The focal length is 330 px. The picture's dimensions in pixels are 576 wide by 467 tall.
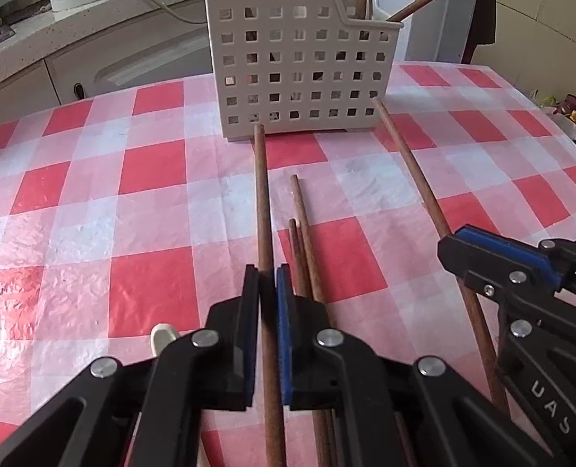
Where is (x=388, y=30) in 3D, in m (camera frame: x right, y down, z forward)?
(0.078, -0.148, 0.202)

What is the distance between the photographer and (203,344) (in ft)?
0.25

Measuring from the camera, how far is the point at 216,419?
0.14m

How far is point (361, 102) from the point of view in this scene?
254mm

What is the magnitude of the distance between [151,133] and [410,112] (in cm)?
25.9

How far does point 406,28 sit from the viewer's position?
424 mm

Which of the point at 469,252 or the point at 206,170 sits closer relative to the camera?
the point at 469,252

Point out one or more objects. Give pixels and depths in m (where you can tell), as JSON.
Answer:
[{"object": "perforated basket", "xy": [296, 59], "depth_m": 0.215}, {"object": "brown chopstick", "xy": [264, 207]}, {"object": "checked tablecloth", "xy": [84, 218], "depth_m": 0.211}]

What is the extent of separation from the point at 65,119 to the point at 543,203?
1.652 ft

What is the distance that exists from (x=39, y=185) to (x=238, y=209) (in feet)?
0.62

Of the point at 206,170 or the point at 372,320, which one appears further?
the point at 206,170

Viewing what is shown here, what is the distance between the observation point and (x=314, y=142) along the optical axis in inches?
10.64

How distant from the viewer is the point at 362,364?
7.2cm

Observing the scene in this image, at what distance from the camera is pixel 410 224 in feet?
0.72

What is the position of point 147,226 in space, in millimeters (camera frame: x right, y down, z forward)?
(-96, -4, 211)

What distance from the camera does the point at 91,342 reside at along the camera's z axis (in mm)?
158

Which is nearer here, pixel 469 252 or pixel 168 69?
pixel 469 252

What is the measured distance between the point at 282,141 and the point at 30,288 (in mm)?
230
